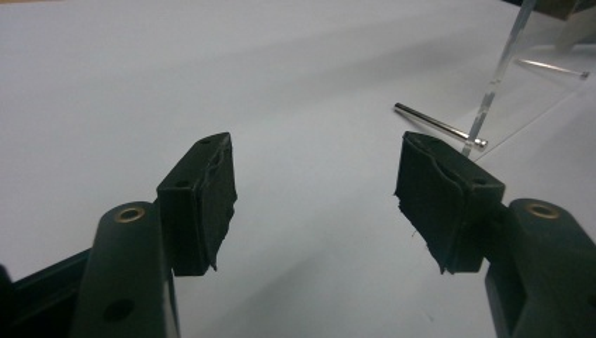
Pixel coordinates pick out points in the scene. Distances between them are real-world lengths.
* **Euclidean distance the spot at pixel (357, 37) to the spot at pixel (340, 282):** 28.5 cm
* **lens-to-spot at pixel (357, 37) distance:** 33.3 cm
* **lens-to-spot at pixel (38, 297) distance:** 6.2 cm
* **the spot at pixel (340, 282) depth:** 12.9 cm
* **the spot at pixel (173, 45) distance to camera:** 26.0 cm
